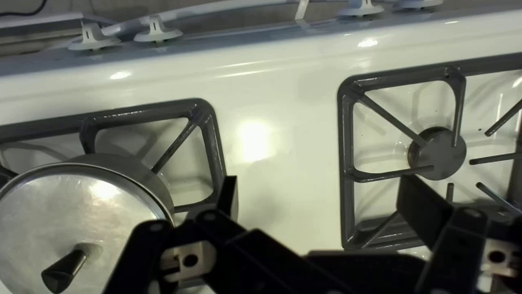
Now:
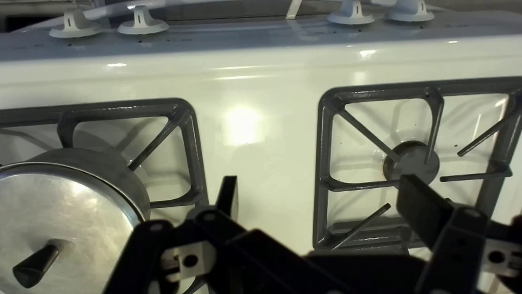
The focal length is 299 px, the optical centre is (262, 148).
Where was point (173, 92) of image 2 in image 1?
[192, 92]
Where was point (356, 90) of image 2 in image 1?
[375, 76]
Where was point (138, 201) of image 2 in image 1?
[164, 202]
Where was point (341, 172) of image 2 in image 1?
[365, 165]
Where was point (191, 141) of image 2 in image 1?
[212, 140]
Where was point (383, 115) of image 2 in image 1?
[403, 101]
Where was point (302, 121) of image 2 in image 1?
[321, 113]
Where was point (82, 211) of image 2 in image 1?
[109, 211]
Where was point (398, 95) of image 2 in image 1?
[416, 78]
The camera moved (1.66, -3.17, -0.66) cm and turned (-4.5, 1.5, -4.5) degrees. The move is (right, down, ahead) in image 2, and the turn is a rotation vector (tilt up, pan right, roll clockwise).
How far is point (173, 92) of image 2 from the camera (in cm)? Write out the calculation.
In image 1: (192, 92)
Lens distortion: small
Without the rotation = (192, 92) rotated by (4.5, -1.5, 4.5) degrees = (188, 61)
Shift in y = 61 - 92 = -31 px
Pixels from centre = 61 - 148 = -87 px
Depth = (focal length · move down - pixels from centre · move ahead) / shift = (299 · (-3.17) - (-87) · (-0.66)) / (-31) = (-947.83 - 57.42) / (-31) = -1005.25 / (-31) = 32.4 cm
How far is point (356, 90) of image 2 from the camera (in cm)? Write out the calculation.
In image 1: (375, 76)
Lens distortion: small
Without the rotation = (375, 76) rotated by (4.5, -1.5, 4.5) degrees = (375, 60)
Shift in y = 60 - 90 = -30 px
Pixels from centre = 60 - 148 = -88 px
Depth = (focal length · move down - pixels from centre · move ahead) / shift = (299 · (-3.17) - (-88) · (-0.66)) / (-30) = (-947.83 - 58.08) / (-30) = -1005.91 / (-30) = 33.5 cm
